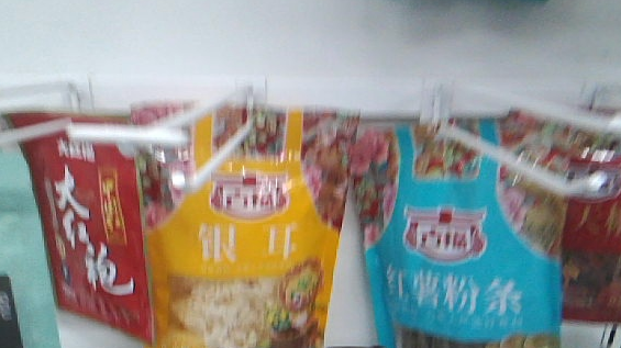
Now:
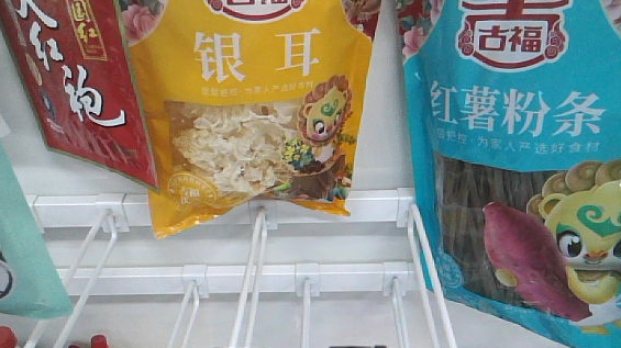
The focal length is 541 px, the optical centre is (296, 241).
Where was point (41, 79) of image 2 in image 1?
[65, 254]
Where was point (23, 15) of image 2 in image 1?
[61, 208]
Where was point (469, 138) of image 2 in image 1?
[419, 312]
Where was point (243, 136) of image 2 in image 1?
[231, 304]
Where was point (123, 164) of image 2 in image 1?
[125, 323]
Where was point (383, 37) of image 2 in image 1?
[348, 232]
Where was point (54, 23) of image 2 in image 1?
[87, 214]
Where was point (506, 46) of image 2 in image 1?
[441, 244]
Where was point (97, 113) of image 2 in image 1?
[110, 283]
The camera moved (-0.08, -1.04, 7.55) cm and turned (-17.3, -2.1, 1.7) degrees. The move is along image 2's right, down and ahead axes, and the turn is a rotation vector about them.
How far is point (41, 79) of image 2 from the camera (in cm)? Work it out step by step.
In image 1: (65, 254)
Lens distortion: small
Corrected for the turn = (65, 254) rotated by (17.3, 2.1, -1.7) degrees = (78, 95)
Shift in x = 78 − 41 = 37 px
Pixels from centre = 78 − 296 = -218 px
Depth = (focal length × move right − pixels from centre × move ahead) ÷ shift = (541 × (-0.08) − (-218) × 7.55) ÷ 37 = (-43.28 − (-1645.9)) ÷ 37 = 1602.62 ÷ 37 = 43.3 cm
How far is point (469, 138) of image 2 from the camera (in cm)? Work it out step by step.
In image 1: (419, 312)
Lens distortion: small
Corrected for the turn = (419, 312) rotated by (17.3, 2.1, -1.7) degrees = (441, 143)
Shift in x = 441 − 469 = -28 px
Pixels from centre = 441 − 296 = 145 px
Depth = (focal length × move right − pixels from centre × move ahead) ÷ shift = (541 × (-0.08) − 145 × 7.55) ÷ (-28) = (-43.28 − 1094.75) ÷ (-28) = -1138.03 ÷ (-28) = 40.6 cm
